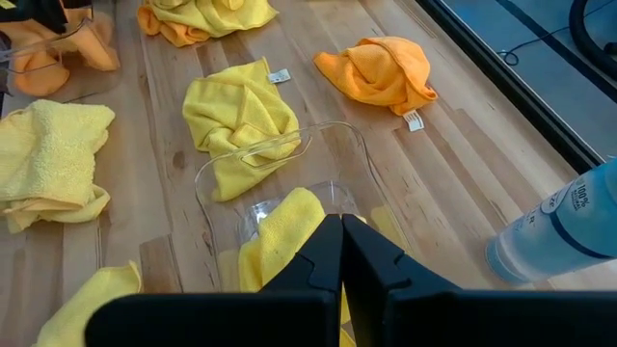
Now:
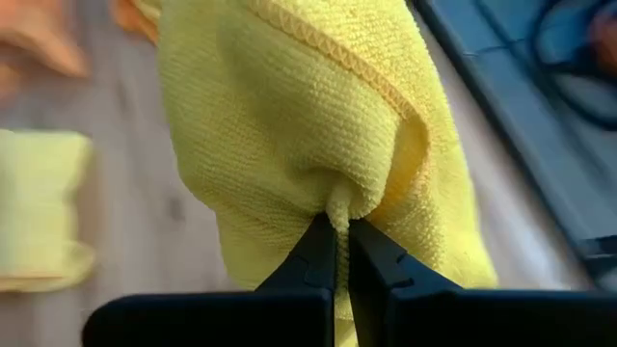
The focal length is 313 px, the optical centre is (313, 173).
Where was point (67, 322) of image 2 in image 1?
[85, 249]
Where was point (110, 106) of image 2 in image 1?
[134, 90]
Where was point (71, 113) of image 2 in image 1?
[105, 98]
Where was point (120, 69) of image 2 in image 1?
[144, 64]
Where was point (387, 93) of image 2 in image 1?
out of view
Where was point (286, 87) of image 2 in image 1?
out of view
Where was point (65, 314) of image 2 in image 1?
[84, 243]
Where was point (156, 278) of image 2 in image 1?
[158, 215]
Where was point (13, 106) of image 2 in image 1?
[66, 97]
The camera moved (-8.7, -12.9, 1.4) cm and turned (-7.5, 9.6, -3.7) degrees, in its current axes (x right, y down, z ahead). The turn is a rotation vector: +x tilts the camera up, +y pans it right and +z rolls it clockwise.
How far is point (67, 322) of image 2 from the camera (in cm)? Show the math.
In image 1: (85, 249)
Lens distortion: small
Without the rotation = (85, 249) rotated by (7.5, -9.6, 3.7) degrees = (-5, 196)
Shift in y = 196 - 322 = -126 px
Pixels from centre = 196 - 173 = 23 px
Depth = (focal length * move down - pixels from centre * move ahead) / shift = (313 * (-12.9) - 23 * 1.4) / (-126) = (-4037.7 - 32.2) / (-126) = -4069.9 / (-126) = 32.3 cm
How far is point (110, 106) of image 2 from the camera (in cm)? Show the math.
In image 1: (134, 90)
Lens distortion: small
Without the rotation = (134, 90) rotated by (7.5, -9.6, 3.7) degrees = (53, 15)
Shift in y = 15 - 106 = -91 px
Pixels from centre = 15 - 173 = -158 px
Depth = (focal length * move down - pixels from centre * move ahead) / shift = (313 * (-12.9) - (-158) * 1.4) / (-91) = (-4037.7 - (-221.2)) / (-91) = -3816.5 / (-91) = 41.9 cm
